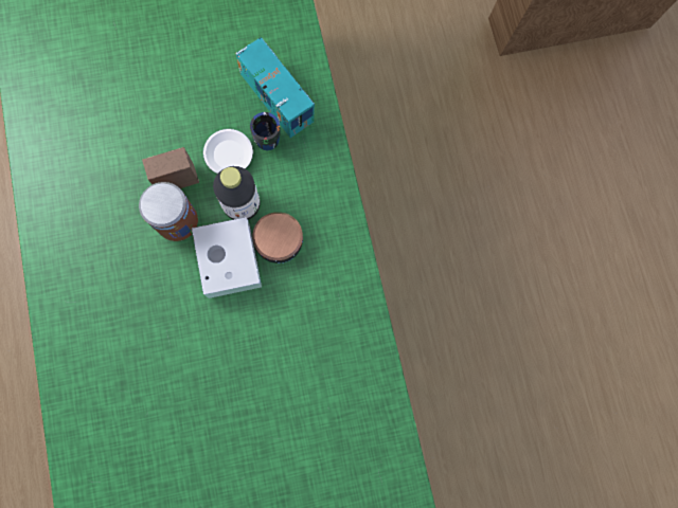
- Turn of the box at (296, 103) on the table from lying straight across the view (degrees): 53
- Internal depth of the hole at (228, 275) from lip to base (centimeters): 0.7
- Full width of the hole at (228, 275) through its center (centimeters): 1.3
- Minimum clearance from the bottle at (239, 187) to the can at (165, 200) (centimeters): 4.6
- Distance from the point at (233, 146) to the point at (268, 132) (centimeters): 6.8
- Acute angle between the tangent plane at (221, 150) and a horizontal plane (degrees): 1
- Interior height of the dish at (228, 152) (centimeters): 1.2
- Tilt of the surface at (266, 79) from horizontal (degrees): 1
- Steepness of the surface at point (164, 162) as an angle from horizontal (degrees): 0
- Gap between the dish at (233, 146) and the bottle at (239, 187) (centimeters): 1.6
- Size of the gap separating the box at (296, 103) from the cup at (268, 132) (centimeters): 1.0
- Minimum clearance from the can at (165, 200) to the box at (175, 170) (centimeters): 1.8
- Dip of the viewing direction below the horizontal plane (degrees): 78
